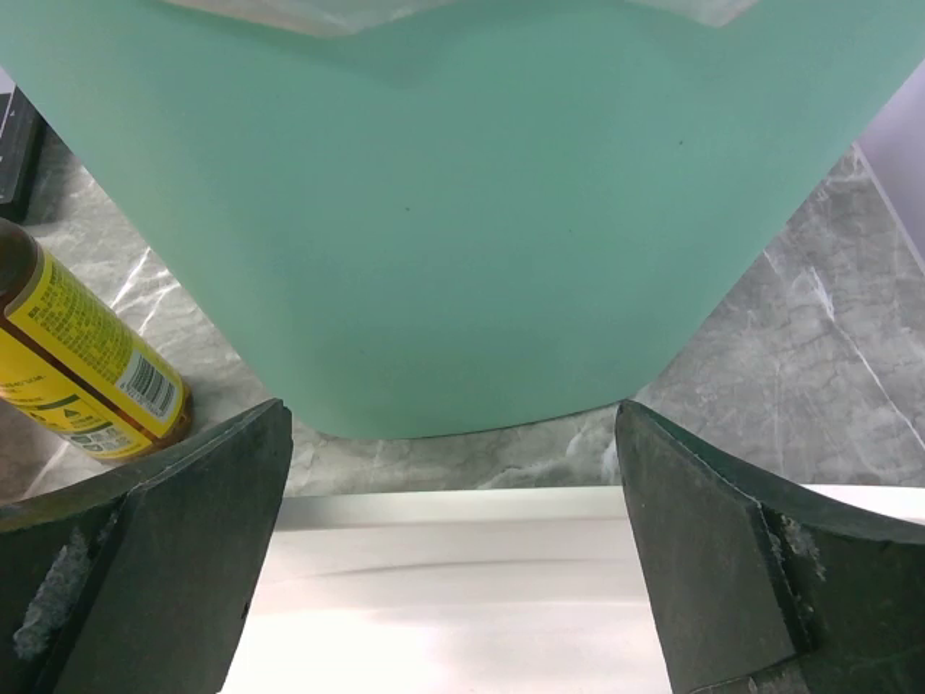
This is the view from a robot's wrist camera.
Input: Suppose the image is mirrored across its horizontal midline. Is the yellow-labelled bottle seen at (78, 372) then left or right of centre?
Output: Left.
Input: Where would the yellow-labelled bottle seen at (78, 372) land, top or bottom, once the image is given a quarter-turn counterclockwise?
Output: Bottom.
